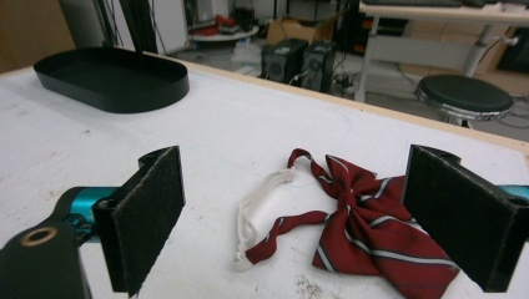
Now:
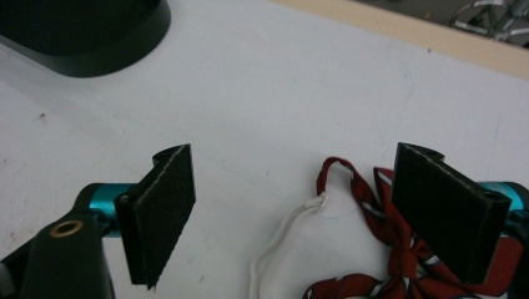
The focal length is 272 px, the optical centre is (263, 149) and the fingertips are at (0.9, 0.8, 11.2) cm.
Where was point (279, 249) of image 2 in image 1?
[259, 199]
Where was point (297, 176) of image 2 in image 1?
[274, 165]
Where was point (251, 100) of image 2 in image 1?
[243, 128]
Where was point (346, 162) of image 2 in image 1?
[306, 152]
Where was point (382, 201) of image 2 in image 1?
[331, 172]
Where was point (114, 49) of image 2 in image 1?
[150, 95]
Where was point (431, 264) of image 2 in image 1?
[364, 200]
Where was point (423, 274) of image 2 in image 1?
[359, 205]
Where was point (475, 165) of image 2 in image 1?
[394, 161]
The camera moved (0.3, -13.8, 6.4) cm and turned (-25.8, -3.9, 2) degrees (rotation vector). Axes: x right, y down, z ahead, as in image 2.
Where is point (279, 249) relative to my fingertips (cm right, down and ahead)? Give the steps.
In image 1: (259, 199)
Lens distortion: small
Corrected for the turn = (259, 199) rotated by (25.8, 3.9, -2) degrees = (278, 74)
Disparity in y = 74 - 249 = -175 px
Pixels from centre = 74 - 149 = -75 px
Depth = (focal length * move down - pixels from centre * move ahead) / disparity = (272 * (-13.8) - (-75) * 6.4) / (-175) = (-3753.6 - (-480)) / (-175) = -3273.6 / (-175) = 18.7 cm
Right of the camera = (x - centre x) * depth / focal length = (279 - 263) * 18.7 / 272 = 1.1 cm
Down from the camera = (y - centre y) * depth / focal length = (249 - 149) * 18.7 / 272 = 6.9 cm
From the fingertips = (right, down, depth) - fingertips = (1.1, 6.9, 18.7) - (0.9, 0.8, 11.2) = (0.2, 6.1, 7.5) cm
Between the fingers? no
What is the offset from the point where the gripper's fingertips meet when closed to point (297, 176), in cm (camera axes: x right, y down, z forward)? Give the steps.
In image 1: (274, 165)
Lens distortion: small
Corrected for the turn = (274, 165) rotated by (25.8, 3.9, -2) degrees = (293, 36)
Disparity in y = 36 - 176 = -140 px
Pixels from centre = 36 - 149 = -113 px
Depth = (focal length * move down - pixels from centre * move ahead) / disparity = (272 * (-13.8) - (-113) * 6.4) / (-140) = (-3753.6 - (-723.2)) / (-140) = -3030.4 / (-140) = 21.6 cm
Right of the camera = (x - centre x) * depth / focal length = (297 - 263) * 21.6 / 272 = 2.7 cm
Down from the camera = (y - centre y) * depth / focal length = (176 - 149) * 21.6 / 272 = 2.1 cm
From the fingertips = (right, down, depth) - fingertips = (2.7, 2.1, 21.6) - (0.9, 0.8, 11.2) = (1.8, 1.3, 10.4) cm
Between the fingers? no
